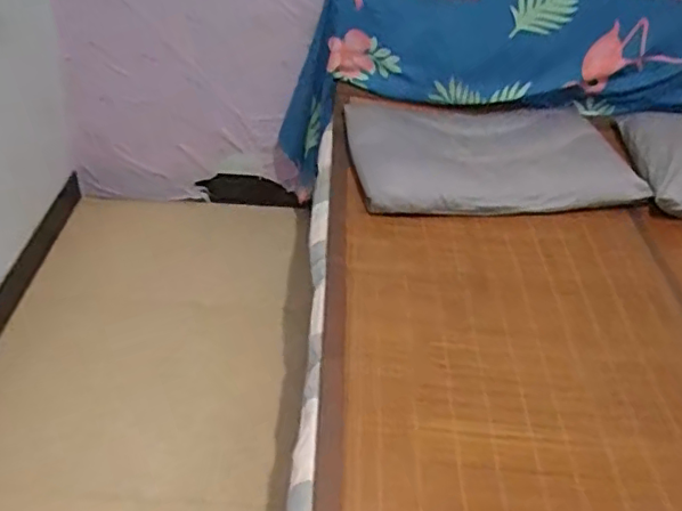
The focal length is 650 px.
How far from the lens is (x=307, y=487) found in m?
0.977

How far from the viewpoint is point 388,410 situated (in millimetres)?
1103

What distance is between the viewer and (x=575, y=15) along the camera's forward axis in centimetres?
176.3

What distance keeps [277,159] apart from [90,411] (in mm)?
949

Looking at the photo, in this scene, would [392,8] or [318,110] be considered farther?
[318,110]

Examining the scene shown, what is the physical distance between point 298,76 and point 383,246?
74.4 centimetres

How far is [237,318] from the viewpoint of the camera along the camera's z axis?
1.966 metres

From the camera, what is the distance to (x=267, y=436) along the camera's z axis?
1555 millimetres

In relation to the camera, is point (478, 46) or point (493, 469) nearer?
point (493, 469)

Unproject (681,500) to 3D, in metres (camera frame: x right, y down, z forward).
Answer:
(0.537, 0.386, 1.033)

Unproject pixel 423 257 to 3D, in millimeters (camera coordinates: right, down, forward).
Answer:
(188, 4, 1487)

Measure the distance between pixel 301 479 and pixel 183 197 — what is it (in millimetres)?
1575

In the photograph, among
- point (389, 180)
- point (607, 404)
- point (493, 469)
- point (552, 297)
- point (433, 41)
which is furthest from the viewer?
point (433, 41)

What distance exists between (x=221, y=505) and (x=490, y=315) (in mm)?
714

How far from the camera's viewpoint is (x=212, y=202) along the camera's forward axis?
92.74 inches

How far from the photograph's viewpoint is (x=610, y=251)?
1525 mm

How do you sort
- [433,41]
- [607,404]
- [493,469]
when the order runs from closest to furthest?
1. [493,469]
2. [607,404]
3. [433,41]

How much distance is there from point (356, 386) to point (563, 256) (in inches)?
25.60

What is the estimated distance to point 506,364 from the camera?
125.5cm

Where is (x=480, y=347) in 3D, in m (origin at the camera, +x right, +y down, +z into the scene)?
(0.275, 0.181, 1.288)

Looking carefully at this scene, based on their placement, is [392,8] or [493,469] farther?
[392,8]

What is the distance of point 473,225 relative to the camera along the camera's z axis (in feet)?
5.108

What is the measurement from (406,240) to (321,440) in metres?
0.615
